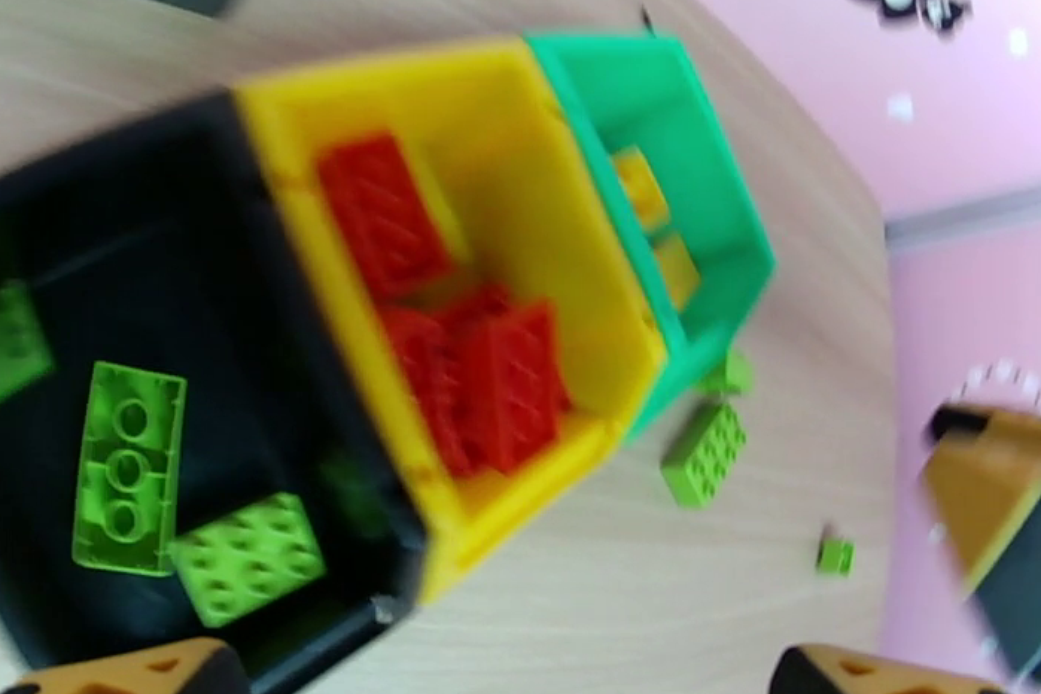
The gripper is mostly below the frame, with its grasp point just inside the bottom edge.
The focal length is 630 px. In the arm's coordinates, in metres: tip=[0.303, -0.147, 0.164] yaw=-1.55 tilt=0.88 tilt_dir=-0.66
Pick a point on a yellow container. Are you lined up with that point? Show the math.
Yellow container: pixel (471, 110)
Going straight down, the gripper lands at: (270, 572)
Error right in the image ~ 0.064 m
Error up in the image ~ 0.182 m
Image right, in the arm's axes = (cos(yaw), sin(yaw)) = (cos(-1.55), sin(-1.55)) = (0.021, -1.000)
Image up, in the arm's axes = (-sin(yaw), cos(yaw)) = (1.000, 0.021)
Move = error right * image right + error up * image up = 0.064 * (0.021, -1.000) + 0.182 * (1.000, 0.021) = (0.183, -0.060) m
New position = tip + move = (0.303, -0.147) + (0.183, -0.060) = (0.486, -0.207) m
Length of the move = sqrt(0.183**2 + (-0.060)**2) = 0.193 m
Lined up (within 0.02 m)? 0.193 >= 0.02, so no
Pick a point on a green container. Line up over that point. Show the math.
Green container: pixel (629, 93)
Going straight down, the gripper lands at: (270, 572)
Error right in the image ~ 0.162 m
Error up in the image ~ 0.234 m
Image right, in the arm's axes = (cos(yaw), sin(yaw)) = (cos(-1.55), sin(-1.55)) = (0.021, -1.000)
Image up, in the arm's axes = (-sin(yaw), cos(yaw)) = (1.000, 0.021)
Move = error right * image right + error up * image up = 0.162 * (0.021, -1.000) + 0.234 * (1.000, 0.021) = (0.237, -0.157) m
New position = tip + move = (0.303, -0.147) + (0.237, -0.157) = (0.540, -0.304) m
Length of the move = sqrt(0.237**2 + (-0.157)**2) = 0.284 m
Already lined up (within 0.02 m)? 0.284 >= 0.02, so no
